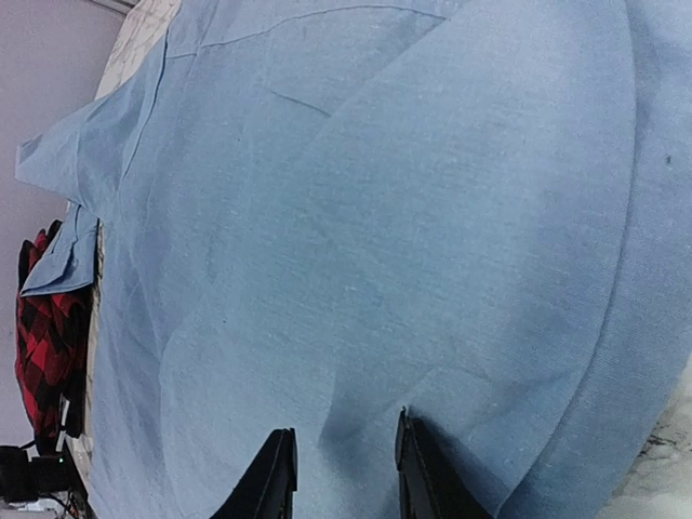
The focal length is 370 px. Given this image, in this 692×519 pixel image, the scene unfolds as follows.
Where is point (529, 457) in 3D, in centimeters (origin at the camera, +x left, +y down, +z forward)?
(-4.6, 4.8, 7.2)

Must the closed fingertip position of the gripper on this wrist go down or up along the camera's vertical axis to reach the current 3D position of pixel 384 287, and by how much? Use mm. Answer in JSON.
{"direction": "up", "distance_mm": 43}

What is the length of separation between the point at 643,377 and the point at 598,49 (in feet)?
0.26

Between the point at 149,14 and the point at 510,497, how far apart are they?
21.40 inches

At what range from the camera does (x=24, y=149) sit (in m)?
0.30

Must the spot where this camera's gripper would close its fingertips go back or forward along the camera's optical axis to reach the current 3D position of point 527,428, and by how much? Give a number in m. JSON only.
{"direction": "back", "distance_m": 0.020}

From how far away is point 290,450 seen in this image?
0.282 ft

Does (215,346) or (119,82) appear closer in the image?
(215,346)

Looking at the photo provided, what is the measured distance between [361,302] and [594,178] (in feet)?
0.23

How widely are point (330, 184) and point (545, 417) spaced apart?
9.4 centimetres

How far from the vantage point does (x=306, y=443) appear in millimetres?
115

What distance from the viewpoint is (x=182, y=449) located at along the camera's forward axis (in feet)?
0.56

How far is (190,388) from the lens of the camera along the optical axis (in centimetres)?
16.8

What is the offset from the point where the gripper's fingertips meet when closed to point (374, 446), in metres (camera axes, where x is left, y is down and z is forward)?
(-0.010, 0.004, 0.006)

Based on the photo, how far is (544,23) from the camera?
78 mm

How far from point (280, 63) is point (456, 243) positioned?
11.7cm

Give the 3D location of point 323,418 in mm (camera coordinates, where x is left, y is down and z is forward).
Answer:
(4, 52, 111)

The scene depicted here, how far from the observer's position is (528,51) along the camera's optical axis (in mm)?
81

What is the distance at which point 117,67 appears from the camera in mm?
410

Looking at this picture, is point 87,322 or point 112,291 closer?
point 112,291

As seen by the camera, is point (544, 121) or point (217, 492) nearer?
point (544, 121)

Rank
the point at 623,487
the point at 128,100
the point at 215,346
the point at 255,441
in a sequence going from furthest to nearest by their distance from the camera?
1. the point at 128,100
2. the point at 215,346
3. the point at 255,441
4. the point at 623,487

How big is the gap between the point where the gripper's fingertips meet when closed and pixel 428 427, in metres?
0.02

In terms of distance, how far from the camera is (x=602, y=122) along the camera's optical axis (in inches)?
2.69

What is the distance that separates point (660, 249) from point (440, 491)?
2.72 inches

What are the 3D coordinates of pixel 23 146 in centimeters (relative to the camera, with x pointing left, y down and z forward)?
(35.8, -12.5, 30.6)

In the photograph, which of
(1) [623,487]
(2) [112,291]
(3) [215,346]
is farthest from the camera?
(2) [112,291]
